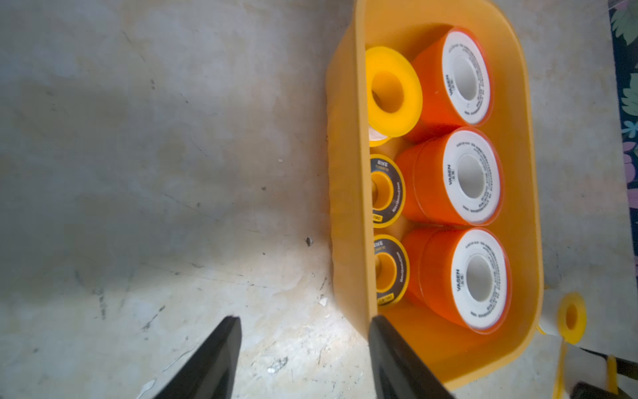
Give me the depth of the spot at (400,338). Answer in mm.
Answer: It's 82 mm away.
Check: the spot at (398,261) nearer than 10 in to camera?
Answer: Yep
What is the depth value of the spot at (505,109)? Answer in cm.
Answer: Estimated at 18.9 cm.
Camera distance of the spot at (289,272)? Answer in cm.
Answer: The camera is 16.7 cm from the spot at (289,272).
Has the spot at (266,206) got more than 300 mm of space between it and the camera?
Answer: Nope
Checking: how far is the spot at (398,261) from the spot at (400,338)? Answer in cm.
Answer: Somewhere around 10.3 cm.
